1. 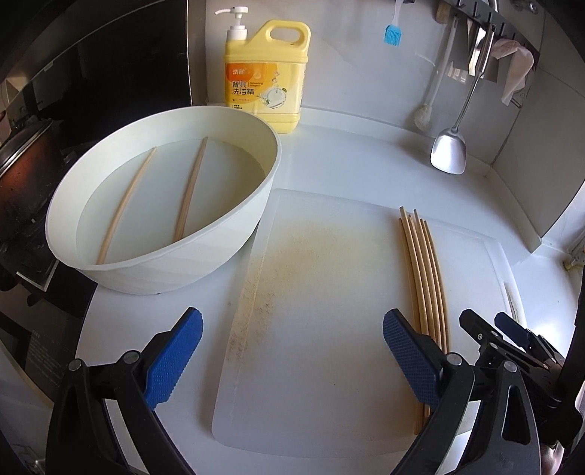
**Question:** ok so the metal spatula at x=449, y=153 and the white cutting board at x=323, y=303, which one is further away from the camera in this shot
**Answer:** the metal spatula

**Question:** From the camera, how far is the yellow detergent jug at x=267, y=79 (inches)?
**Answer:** 12.2 inches

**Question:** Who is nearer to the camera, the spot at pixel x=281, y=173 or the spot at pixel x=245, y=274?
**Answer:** the spot at pixel x=245, y=274

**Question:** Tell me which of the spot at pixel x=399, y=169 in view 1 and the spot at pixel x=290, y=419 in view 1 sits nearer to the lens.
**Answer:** the spot at pixel x=290, y=419 in view 1

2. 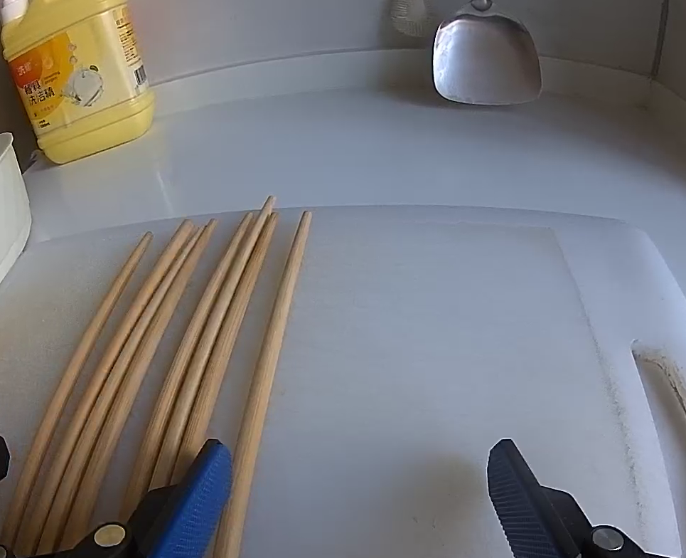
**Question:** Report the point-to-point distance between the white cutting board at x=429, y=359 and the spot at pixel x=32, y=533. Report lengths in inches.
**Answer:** 6.2 inches

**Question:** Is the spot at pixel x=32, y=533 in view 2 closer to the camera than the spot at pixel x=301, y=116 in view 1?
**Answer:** yes

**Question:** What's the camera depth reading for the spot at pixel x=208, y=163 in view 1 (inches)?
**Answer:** 11.2 inches

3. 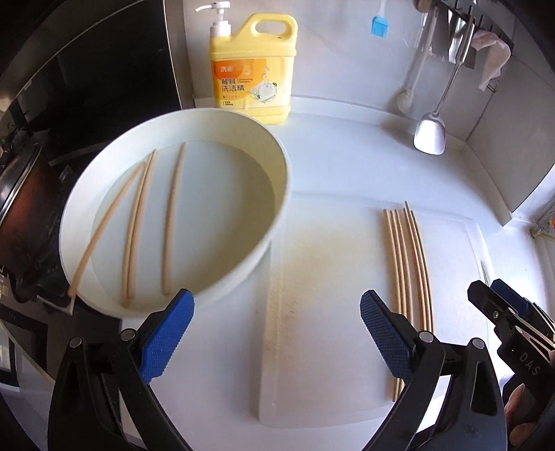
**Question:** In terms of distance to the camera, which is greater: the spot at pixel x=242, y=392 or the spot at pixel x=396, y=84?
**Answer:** the spot at pixel x=396, y=84

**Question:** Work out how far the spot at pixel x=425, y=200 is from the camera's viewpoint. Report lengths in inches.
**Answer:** 11.9 inches

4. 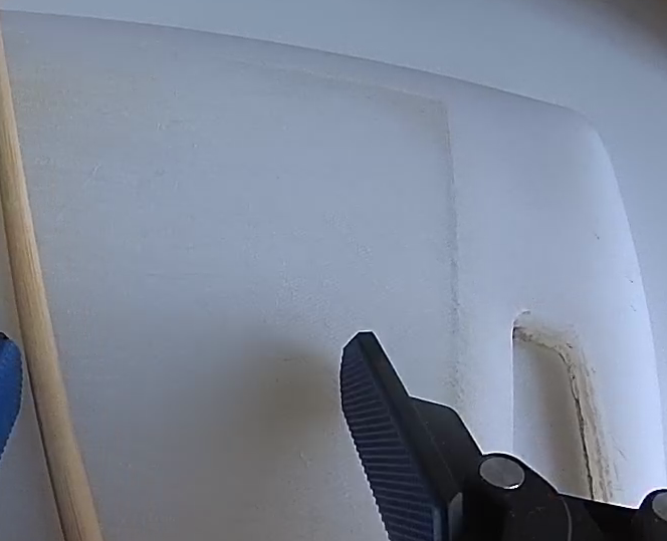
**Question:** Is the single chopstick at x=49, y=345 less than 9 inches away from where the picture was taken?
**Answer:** yes

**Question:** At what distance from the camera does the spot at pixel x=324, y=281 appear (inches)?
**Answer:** 5.8 inches

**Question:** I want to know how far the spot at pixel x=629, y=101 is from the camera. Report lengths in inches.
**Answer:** 9.2 inches

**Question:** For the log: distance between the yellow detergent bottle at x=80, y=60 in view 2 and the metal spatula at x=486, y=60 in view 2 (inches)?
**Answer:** 14.5 inches

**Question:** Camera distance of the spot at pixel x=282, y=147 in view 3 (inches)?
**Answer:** 8.5 inches

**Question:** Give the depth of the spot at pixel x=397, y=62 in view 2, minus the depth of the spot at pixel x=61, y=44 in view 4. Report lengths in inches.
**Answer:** 8.8 inches

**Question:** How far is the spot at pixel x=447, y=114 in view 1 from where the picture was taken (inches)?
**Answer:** 14.8 inches

